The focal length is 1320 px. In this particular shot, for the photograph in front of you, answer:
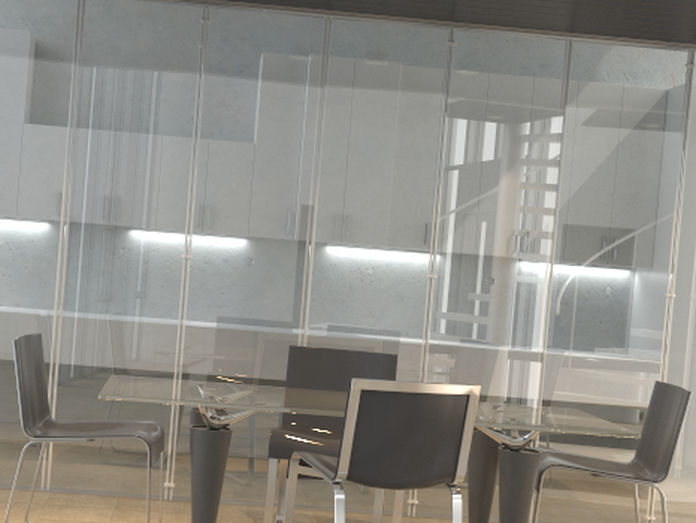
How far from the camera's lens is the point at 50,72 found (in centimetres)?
704

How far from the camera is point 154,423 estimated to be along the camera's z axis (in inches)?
235

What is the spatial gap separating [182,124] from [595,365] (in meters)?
2.62

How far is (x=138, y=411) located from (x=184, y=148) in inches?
56.6

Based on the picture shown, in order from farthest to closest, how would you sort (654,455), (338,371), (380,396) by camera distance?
(338,371) → (654,455) → (380,396)

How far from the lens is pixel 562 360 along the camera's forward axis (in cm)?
739

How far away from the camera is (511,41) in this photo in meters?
7.32

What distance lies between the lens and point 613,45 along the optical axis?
7.40 meters

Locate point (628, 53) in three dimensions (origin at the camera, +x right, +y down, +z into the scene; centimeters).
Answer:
(153, -114, 740)

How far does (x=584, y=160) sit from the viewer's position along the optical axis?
7394 mm

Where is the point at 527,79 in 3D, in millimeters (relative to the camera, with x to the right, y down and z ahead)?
(979, -989, 7346)

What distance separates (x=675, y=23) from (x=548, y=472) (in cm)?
249

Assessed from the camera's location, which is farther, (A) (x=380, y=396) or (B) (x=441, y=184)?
(B) (x=441, y=184)

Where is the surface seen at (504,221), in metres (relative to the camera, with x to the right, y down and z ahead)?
(0.85, -0.21, 7.33)

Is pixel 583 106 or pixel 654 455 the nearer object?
pixel 654 455

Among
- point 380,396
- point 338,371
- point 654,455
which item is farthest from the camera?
point 338,371

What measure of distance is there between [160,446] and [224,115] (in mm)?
2037

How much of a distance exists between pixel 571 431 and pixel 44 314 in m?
3.00

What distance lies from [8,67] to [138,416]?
1.98 metres

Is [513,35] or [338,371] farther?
[513,35]

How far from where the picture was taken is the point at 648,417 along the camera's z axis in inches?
245

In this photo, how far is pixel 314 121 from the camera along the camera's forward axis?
7.22 m

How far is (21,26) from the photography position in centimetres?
701
